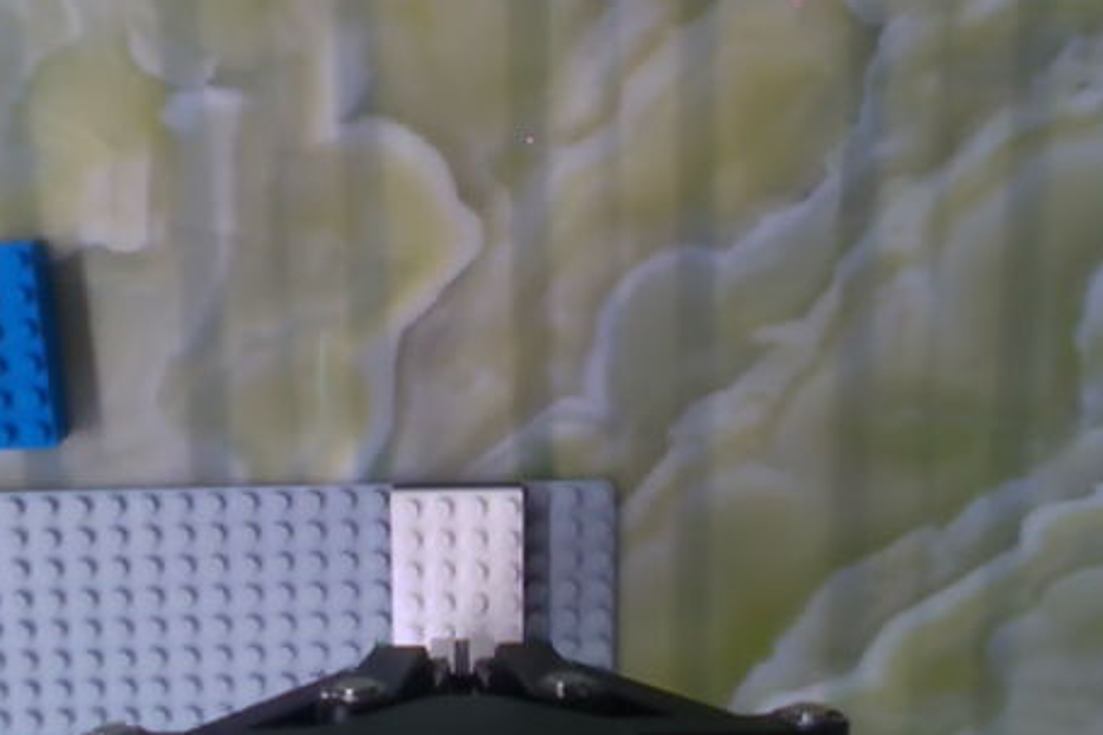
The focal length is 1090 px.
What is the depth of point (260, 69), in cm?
25.2
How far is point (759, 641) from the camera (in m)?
0.28
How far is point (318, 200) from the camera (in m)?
0.26
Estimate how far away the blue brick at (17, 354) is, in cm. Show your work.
Real span ~ 4.7 cm
Edge pixels: (2, 242), (31, 447)
Span in pixels = sqrt((31 - 2)**2 + (447 - 242)**2) = 207 px
Depth = focal length * real span / span in pixels = 1090 * 4.7 / 207 = 24.7 cm
